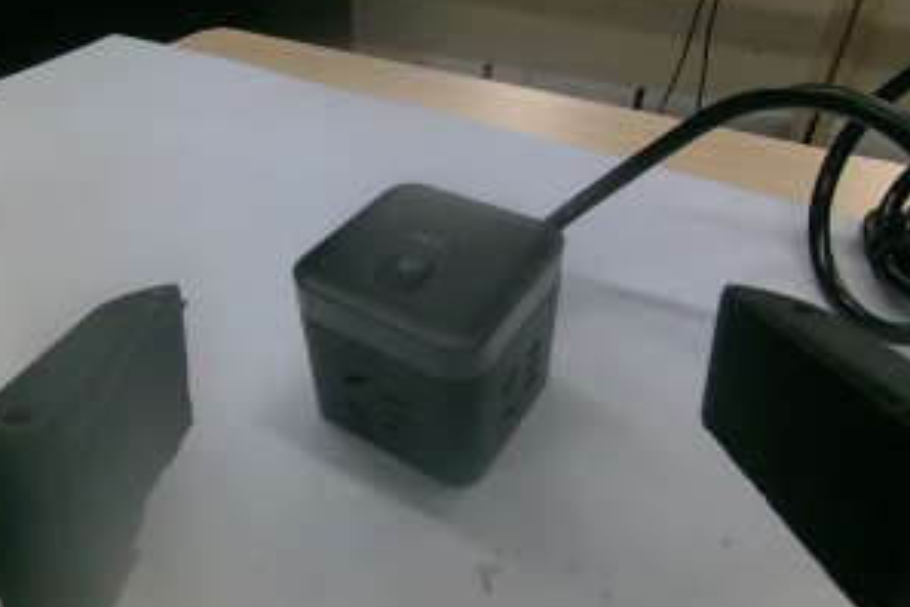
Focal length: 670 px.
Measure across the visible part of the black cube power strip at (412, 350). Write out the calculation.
Physical size ≈ 7.7 cm
Edge pixels: (383, 447), (458, 197)
Size in pixels = √((458 − 383)² + (447 − 197)²) = 261 px
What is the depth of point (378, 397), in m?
0.184
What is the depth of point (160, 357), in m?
0.087
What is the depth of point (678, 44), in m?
1.273
